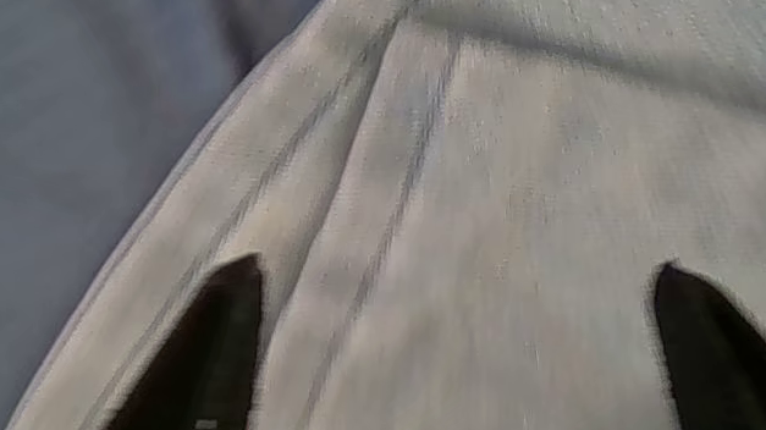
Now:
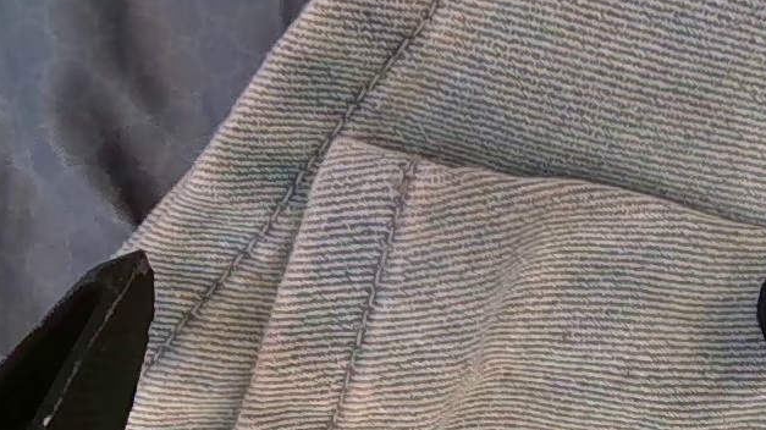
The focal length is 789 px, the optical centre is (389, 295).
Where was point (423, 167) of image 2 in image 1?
[464, 42]
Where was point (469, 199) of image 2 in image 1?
[494, 66]
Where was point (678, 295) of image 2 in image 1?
[628, 142]
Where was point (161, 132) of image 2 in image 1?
[271, 11]
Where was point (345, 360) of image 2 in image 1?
[402, 182]
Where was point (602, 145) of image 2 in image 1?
[583, 35]
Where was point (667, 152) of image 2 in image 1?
[624, 42]
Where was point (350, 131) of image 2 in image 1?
[413, 13]
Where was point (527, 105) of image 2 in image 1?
out of view
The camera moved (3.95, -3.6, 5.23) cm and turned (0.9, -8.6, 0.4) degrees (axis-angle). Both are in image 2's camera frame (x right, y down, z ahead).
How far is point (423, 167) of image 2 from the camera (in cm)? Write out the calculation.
In image 1: (464, 42)
Lens distortion: small
Corrected for the turn = (464, 42) rotated by (-0.9, 8.6, -0.4) degrees = (584, 48)
Shift in x = 584 - 423 = 161 px
Pixels from centre = 584 - 389 = 195 px
Depth = (focal length × move right - pixels from centre × move ahead) / shift = (789 × 3.95 - 195 × 5.23) / 161 = (3116.55 - 1019.85) / 161 = 2096.7 / 161 = 13.0 cm
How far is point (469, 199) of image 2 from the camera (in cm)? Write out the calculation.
In image 1: (494, 66)
Lens distortion: small
Corrected for the turn = (494, 66) rotated by (-0.9, 8.6, -0.4) degrees = (616, 71)
Shift in x = 616 - 469 = 147 px
Pixels from centre = 616 - 389 = 227 px
Depth = (focal length × move right - pixels from centre × move ahead) / shift = (789 × 3.95 - 227 × 5.23) / 147 = (3116.55 - 1187.21) / 147 = 1929.34 / 147 = 13.1 cm
